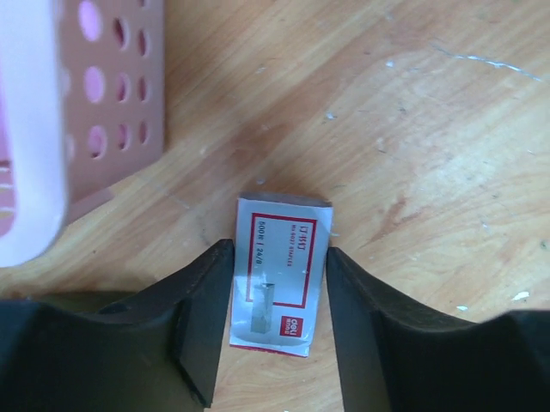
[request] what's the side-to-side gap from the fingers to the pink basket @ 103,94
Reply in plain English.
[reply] 4.7 centimetres to the left, approximately.
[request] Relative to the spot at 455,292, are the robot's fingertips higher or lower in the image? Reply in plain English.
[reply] The robot's fingertips are higher in the image.
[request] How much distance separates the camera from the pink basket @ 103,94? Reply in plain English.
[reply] I'd estimate 9.0 centimetres.
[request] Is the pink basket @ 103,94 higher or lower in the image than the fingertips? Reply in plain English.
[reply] The pink basket @ 103,94 is higher in the image.
